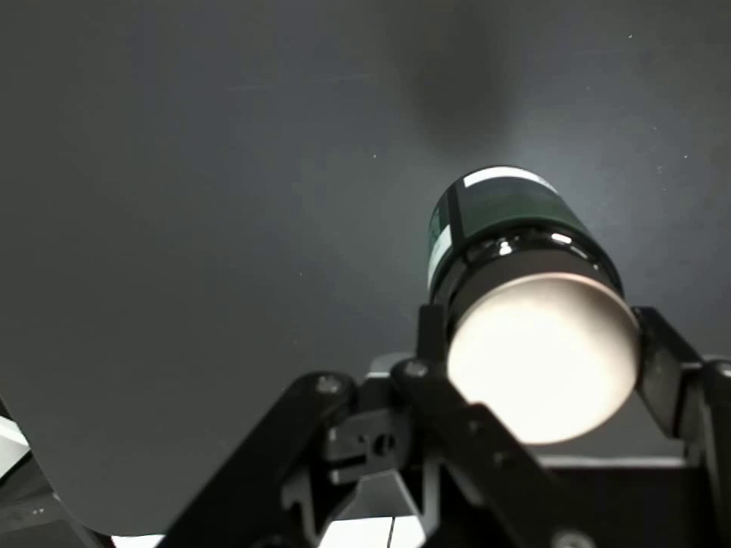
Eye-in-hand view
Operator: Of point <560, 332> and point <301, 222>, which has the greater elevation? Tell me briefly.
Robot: It's point <560, 332>.
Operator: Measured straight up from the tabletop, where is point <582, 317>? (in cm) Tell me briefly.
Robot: It's 25.1cm up.
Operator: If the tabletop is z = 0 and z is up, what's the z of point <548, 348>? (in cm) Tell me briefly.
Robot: Its height is 25.2cm.
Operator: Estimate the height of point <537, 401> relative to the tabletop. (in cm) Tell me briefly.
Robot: Its height is 25.4cm.
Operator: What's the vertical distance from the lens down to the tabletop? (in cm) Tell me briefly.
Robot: The camera is at 38.7cm.
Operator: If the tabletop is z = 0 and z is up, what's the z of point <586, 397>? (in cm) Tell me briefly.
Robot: Its height is 25.3cm.
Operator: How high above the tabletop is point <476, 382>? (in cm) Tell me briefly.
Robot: It's 25.5cm up.
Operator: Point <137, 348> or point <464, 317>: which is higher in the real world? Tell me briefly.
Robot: It's point <464, 317>.
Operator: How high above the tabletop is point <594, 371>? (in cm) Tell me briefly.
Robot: Its height is 25.2cm.
